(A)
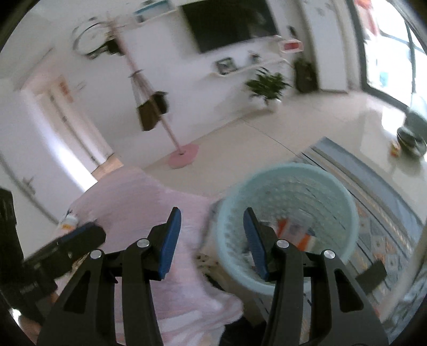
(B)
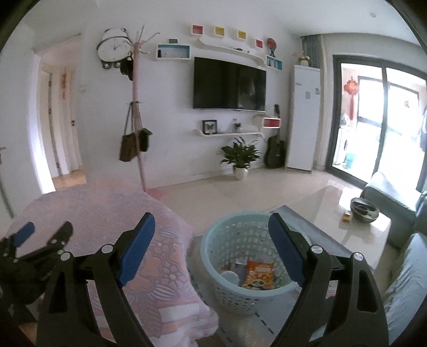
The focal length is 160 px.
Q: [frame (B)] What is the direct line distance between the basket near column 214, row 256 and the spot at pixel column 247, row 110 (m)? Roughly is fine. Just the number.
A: 2.0
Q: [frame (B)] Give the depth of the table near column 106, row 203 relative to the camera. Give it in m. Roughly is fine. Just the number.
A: 0.3
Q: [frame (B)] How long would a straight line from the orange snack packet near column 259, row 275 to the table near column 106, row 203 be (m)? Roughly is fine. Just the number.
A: 0.4
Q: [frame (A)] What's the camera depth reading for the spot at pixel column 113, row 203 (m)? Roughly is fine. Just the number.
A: 0.3
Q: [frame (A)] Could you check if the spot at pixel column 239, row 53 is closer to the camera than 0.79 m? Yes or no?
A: no
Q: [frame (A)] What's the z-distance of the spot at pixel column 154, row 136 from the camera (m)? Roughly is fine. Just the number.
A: 1.7
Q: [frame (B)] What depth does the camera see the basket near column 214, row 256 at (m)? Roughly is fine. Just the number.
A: 0.4
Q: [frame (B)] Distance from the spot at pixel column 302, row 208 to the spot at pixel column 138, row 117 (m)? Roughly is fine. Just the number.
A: 1.5
